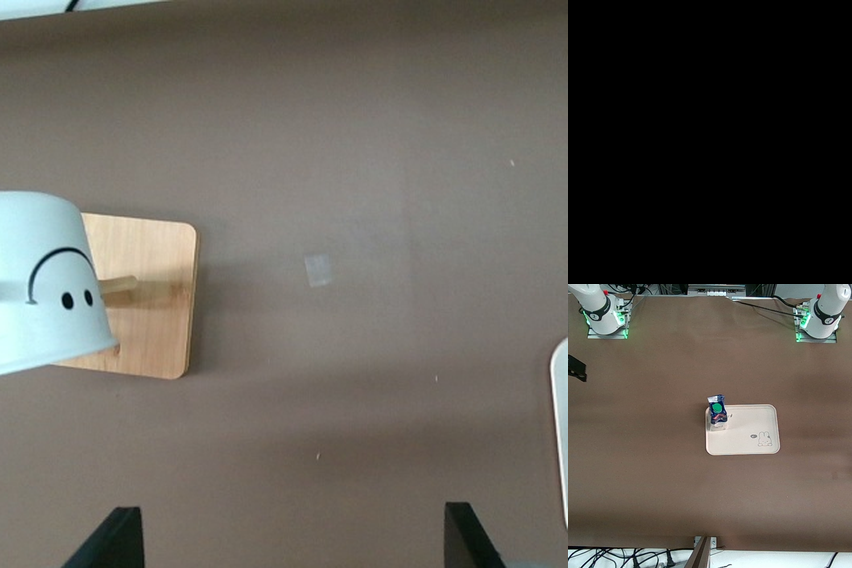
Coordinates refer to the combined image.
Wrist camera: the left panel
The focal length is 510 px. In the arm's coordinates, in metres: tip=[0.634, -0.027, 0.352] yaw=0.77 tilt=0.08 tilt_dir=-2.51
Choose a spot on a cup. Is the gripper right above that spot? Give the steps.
Cup: pixel (5, 284)
Spot straight below the gripper: (347, 355)
Gap right in the image ~ -0.150 m
Gap up in the image ~ 0.078 m
Image right, in the arm's axes = (cos(yaw), sin(yaw)) = (cos(0.77), sin(0.77)) = (0.718, 0.696)
Image up, in the arm's axes = (-sin(yaw), cos(yaw)) = (-0.696, 0.718)
Move = gap right * image right + gap up * image up = -0.150 * (0.718, 0.696) + 0.078 * (-0.696, 0.718) = (-0.162, -0.048) m
New position = tip + move = (0.634, -0.027) + (-0.162, -0.048) = (0.472, -0.075) m
Length of the move = sqrt((-0.162)**2 + (-0.048)**2) = 0.169 m
Lined up (within 0.02 m)? 0.169 >= 0.02, so no
